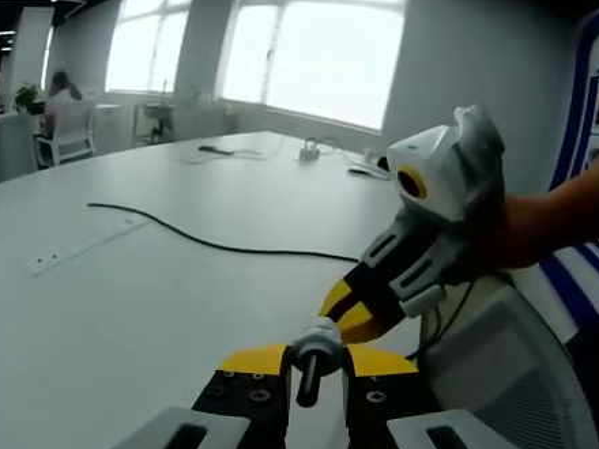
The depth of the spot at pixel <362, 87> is 2.21m.
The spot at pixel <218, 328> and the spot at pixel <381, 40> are 2.47m apart.
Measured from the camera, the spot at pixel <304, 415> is 0.26m away.
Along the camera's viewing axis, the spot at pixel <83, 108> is 2.05m out.
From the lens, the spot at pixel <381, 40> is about 1.99m away.
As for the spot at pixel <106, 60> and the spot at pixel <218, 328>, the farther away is the spot at pixel <106, 60>.
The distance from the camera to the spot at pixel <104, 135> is 2.84m.
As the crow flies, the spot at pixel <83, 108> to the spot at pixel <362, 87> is 2.65m.
